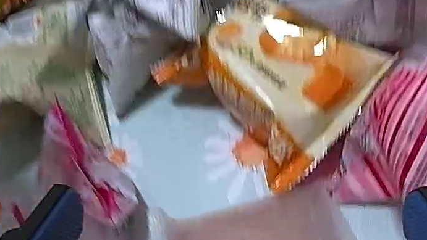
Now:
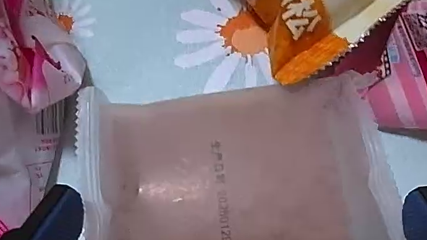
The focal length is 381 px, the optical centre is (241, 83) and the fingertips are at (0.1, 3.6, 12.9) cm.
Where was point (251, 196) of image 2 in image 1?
out of view
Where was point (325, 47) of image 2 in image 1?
[301, 164]
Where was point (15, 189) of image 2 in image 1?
out of view
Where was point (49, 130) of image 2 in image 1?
[121, 233]
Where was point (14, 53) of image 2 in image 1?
[94, 193]
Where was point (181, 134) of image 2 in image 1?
[220, 234]
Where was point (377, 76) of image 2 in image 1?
[338, 174]
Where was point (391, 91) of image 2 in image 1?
[349, 183]
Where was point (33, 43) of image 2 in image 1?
[103, 184]
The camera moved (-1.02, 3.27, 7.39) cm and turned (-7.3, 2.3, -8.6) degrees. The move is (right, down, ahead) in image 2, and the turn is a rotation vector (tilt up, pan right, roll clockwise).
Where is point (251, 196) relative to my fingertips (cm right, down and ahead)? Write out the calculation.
Same point in image 1: out of view, so can't triangulate
Depth ≈ 10.5 cm
Right of the camera = (x − centre x) × depth ÷ focal length = (251 − 241) × 10.5 ÷ 381 = 0.3 cm
Down from the camera = (y − centre y) × depth ÷ focal length = (196 − 83) × 10.5 ÷ 381 = 3.1 cm
From the fingertips = (right, down, depth) − fingertips = (0.3, 3.1, 10.5) − (0.1, 3.6, 12.9) = (0.2, -0.5, -2.4) cm
Is that point where the fingertips would close? maybe
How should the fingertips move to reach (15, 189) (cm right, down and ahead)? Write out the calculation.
Same point in image 1: out of view, so can't triangulate
Depth ≈ 11.5 cm
Right of the camera ≈ -8.1 cm
Down from the camera ≈ 3.8 cm
From the fingertips = (right, down, depth) − fingertips = (-8.1, 3.8, 11.5) − (0.1, 3.6, 12.9) = (-8.2, 0.2, -1.4) cm
Is that point where the fingertips would close? no
